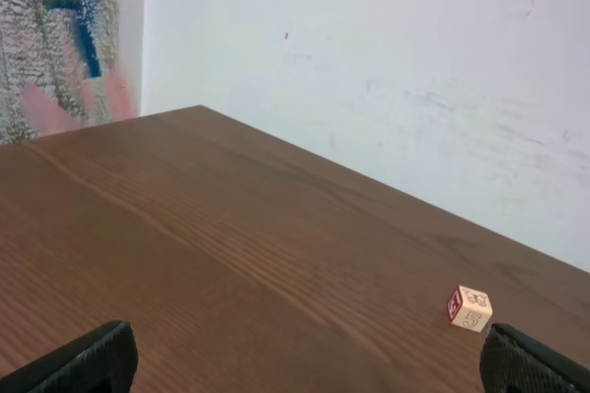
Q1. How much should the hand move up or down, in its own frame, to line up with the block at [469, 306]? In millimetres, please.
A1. Shift 174 millimetres down.

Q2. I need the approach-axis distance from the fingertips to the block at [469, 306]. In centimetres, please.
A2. 21.6 centimetres.

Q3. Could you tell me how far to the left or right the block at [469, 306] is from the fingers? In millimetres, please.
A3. Something like 160 millimetres right.

